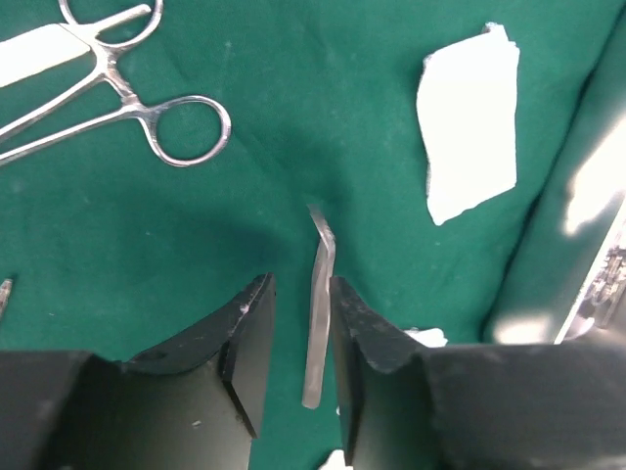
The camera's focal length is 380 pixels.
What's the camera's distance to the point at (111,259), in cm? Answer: 14.2 cm
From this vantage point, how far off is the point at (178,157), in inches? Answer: 5.4 in
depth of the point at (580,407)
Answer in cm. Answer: 3.0 cm
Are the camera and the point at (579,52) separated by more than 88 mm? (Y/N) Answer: Y
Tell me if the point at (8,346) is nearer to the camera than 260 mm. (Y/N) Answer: Y
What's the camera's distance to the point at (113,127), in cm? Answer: 12.5 cm
